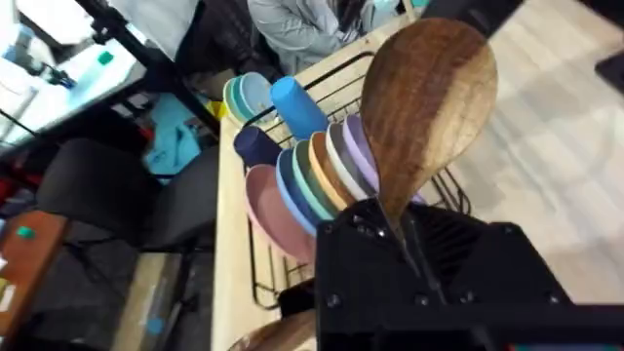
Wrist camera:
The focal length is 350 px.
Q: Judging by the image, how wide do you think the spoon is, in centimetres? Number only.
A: 8
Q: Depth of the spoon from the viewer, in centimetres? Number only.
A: 18
